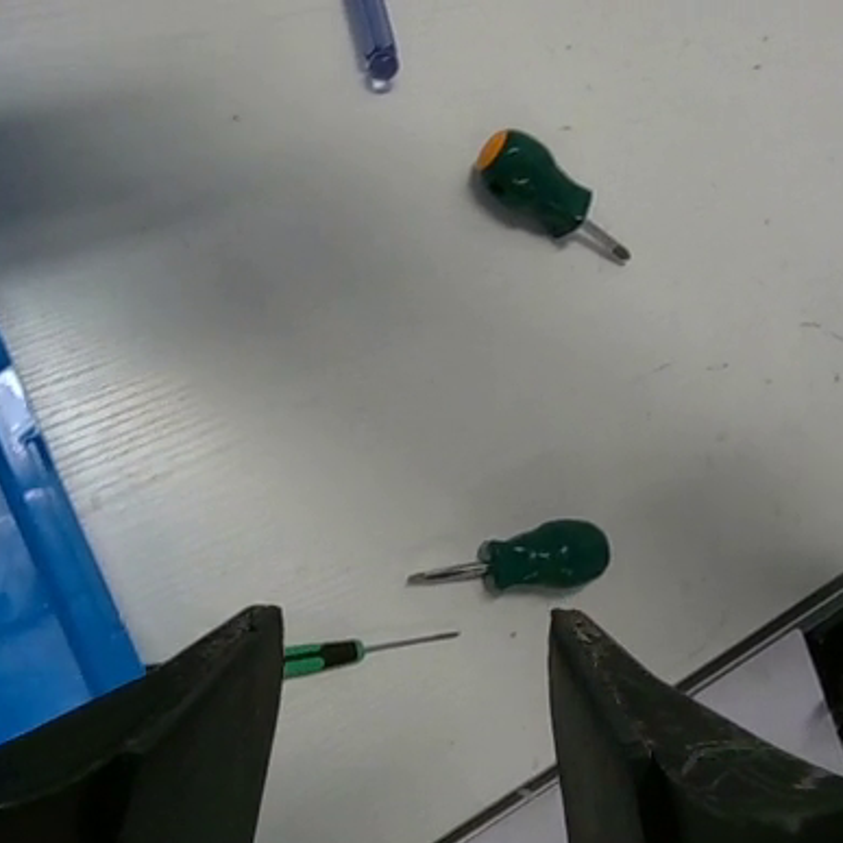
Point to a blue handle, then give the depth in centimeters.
(x=373, y=40), 41 centimeters
